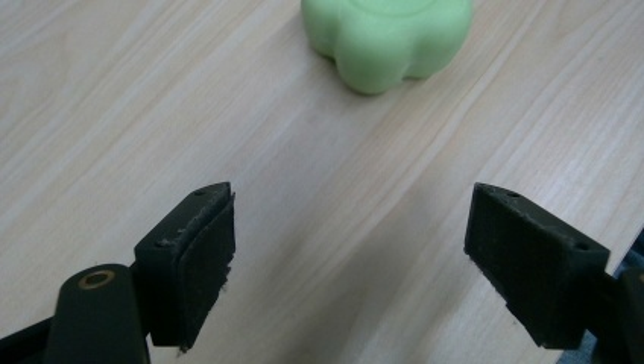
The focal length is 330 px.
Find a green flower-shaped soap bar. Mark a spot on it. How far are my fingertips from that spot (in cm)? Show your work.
Where the fingertips would meet: pixel (350, 204), depth ≈ 11.4 cm
Green flower-shaped soap bar: pixel (392, 40), depth ≈ 11.4 cm
Forward = object depth - fingertip depth = 11.4 - 11.4 = 0.0 cm
Right of the fingertips ≈ 1.5 cm
Down from the fingertips ≈ -5.7 cm
Distance = sqrt(forward^2 + right^2 + down^2) = sqrt(0.0^2 + 1.5^2 + (-5.7)^2) = 5.9 cm
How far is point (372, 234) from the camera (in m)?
0.132
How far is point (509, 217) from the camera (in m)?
0.079
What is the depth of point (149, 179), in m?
0.141
